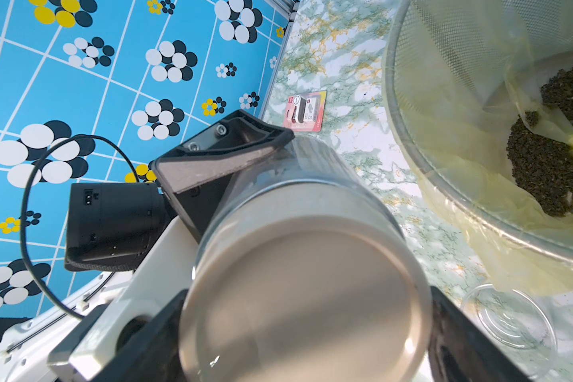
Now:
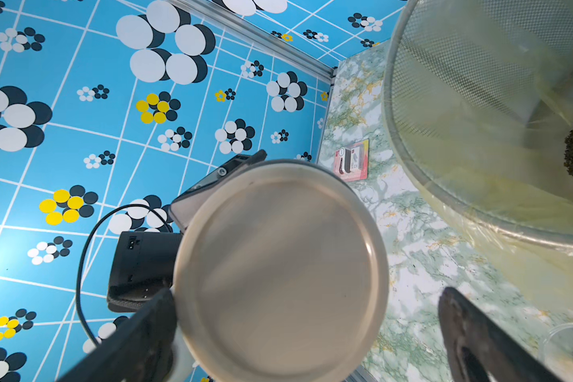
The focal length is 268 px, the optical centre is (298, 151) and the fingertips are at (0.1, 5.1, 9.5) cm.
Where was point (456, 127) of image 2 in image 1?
[441, 105]
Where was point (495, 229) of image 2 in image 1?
[499, 232]
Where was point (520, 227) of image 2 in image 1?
[526, 234]
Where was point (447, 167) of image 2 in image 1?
[445, 155]
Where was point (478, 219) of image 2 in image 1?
[482, 220]
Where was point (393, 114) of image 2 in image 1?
[394, 84]
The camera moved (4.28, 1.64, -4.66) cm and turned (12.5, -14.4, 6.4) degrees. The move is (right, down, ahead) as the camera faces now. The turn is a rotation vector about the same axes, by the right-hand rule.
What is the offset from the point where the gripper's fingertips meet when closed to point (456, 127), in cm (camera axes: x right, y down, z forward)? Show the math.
Match in image 1: (441, 105)
Lens distortion: small
Corrected for the turn = (441, 105) rotated by (-12.5, 14.4, -6.4) degrees = (534, 139)
Shift in x = 534 − 456 = 78 px
Pixels from centre = 534 − 298 = 236 px
Depth = (focal length × move right − pixels from centre × move ahead) / shift = (268 × 4.28 − 236 × (-4.66)) / 78 = (1147.04 − (-1099.76)) / 78 = 2246.8 / 78 = 28.8 cm
Right of the camera = (x − centre x) × depth / focal length = (456 − 298) × 28.8 / 268 = 17.0 cm
Down from the camera = (y − centre y) × depth / focal length = (127 − 151) × 28.8 / 268 = -2.6 cm
Offset = (right, down, depth) − fingertips = (17.0, -2.6, 28.8) − (0.1, 5.1, 9.5) = (16.9, -7.7, 19.3) cm
Between the fingers? no
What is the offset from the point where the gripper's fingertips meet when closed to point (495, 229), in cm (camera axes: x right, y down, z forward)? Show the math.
Match in image 1: (499, 232)
Lens distortion: small
Corrected for the turn = (499, 232) rotated by (-12.5, 14.4, -6.4) degrees = (682, 300)
Shift in x = 682 − 495 = 187 px
Pixels from centre = 682 − 298 = 384 px
Depth = (focal length × move right − pixels from centre × move ahead) / shift = (268 × 4.28 − 384 × (-4.66)) / 187 = (1147.04 − (-1789.44)) / 187 = 2936.48 / 187 = 15.7 cm
Right of the camera ≈ 11.5 cm
Down from the camera ≈ 4.3 cm
Offset = (right, down, depth) − fingertips = (11.5, 4.3, 15.7) − (0.1, 5.1, 9.5) = (11.4, -0.8, 6.2) cm
Between the fingers? no
